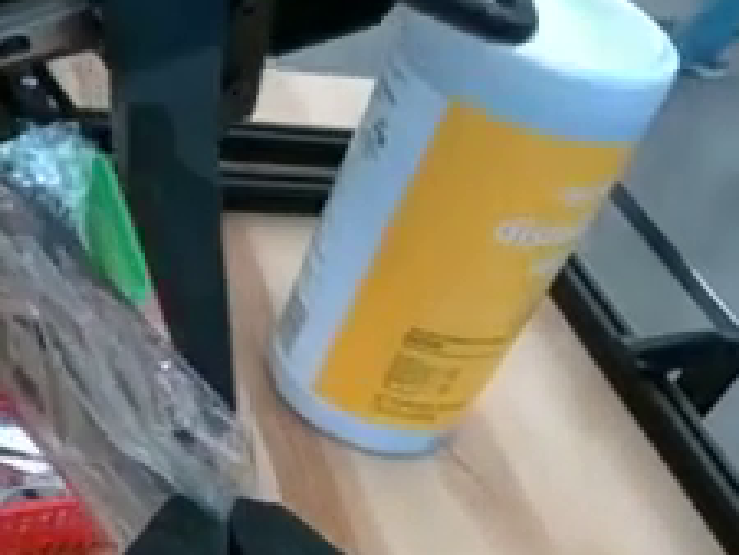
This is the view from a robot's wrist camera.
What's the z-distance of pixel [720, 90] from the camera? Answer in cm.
367.9cm
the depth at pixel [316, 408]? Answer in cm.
53.0cm
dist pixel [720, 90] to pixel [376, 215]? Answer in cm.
341.7cm
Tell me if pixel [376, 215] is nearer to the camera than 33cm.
No
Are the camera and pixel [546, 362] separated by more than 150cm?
No
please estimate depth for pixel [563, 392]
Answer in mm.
633mm
